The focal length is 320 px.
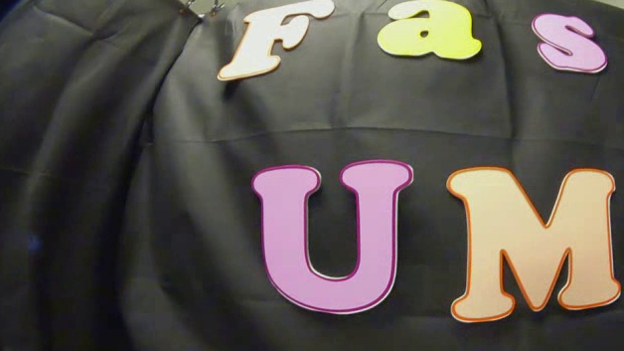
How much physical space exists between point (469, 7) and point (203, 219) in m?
0.829

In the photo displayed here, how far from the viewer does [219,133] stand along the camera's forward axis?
701 mm

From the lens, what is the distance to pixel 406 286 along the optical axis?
482 mm

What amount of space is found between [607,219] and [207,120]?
86.9 centimetres

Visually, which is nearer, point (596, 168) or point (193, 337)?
point (596, 168)

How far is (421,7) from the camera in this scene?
2.170 ft

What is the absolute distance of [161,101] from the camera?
80.0cm

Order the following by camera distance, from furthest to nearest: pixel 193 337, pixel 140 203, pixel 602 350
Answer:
1. pixel 140 203
2. pixel 193 337
3. pixel 602 350

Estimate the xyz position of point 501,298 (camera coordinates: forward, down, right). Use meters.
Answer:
(0.412, 0.224, 0.304)

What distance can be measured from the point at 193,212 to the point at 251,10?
69.1cm

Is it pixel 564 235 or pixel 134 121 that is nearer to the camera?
pixel 564 235

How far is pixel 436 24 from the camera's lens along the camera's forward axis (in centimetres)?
63.1

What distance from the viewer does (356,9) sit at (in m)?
0.718

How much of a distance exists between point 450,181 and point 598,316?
0.397 metres

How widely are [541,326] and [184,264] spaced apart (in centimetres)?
72.4

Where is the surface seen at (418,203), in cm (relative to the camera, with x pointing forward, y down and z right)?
(51.4, 5.2, 18.0)

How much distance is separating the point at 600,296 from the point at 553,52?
0.608 metres

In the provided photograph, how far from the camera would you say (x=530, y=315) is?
1.260 ft

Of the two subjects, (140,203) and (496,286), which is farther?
(140,203)

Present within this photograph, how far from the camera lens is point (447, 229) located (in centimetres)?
48.5

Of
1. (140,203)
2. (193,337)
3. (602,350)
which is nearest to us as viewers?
(602,350)

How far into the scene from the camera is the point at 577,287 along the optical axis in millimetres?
357

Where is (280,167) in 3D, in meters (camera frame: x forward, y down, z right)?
(0.612, -0.018, -0.061)
